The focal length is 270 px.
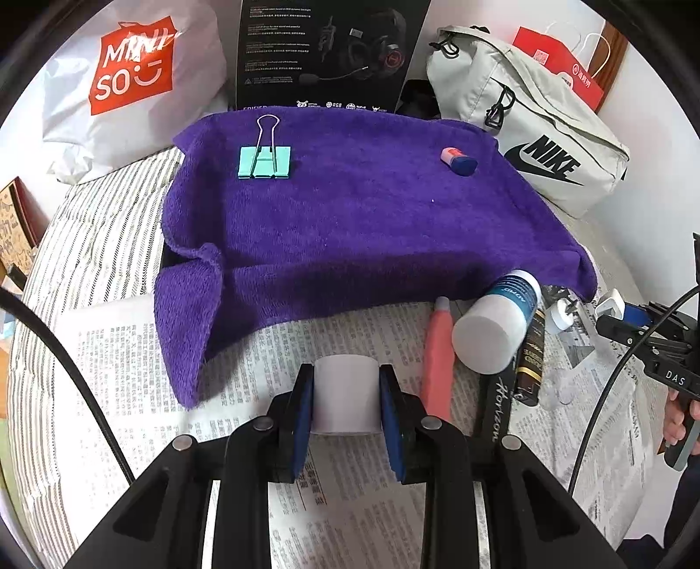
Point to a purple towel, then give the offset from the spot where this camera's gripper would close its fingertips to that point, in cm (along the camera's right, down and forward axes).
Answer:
[350,219], offset (0.3, -9.4, 5.1)

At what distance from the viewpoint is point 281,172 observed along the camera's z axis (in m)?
0.189

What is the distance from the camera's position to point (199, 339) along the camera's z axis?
0.310ft

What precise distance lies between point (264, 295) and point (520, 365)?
0.520 ft

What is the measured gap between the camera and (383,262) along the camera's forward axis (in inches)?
4.93

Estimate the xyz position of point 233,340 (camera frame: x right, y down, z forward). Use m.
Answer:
(-0.056, 0.018, 0.126)

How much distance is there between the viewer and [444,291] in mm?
154

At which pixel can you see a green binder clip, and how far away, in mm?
(264,161), 184 mm

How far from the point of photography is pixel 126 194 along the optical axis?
17.0cm

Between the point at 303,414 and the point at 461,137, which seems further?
the point at 461,137

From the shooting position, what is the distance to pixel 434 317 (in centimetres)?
15.0

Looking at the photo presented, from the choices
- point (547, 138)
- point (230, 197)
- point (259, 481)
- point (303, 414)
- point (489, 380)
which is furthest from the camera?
point (547, 138)

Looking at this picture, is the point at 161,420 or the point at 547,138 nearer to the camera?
the point at 161,420

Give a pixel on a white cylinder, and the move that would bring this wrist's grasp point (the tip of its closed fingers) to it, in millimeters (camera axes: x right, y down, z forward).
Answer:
(345,400), offset (0, 1, -35)

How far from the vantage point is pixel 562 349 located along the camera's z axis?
0.546ft

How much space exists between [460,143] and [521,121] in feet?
0.324

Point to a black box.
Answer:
(323, 52)

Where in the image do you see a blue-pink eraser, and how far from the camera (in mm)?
(459,159), 239 mm

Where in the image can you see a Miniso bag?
(127, 83)

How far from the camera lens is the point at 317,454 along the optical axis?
0.110 m

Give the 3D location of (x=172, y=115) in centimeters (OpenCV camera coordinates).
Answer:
(-16.9, -18.5, 17.2)

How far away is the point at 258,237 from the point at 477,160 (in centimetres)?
27.9

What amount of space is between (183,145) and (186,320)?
0.185m
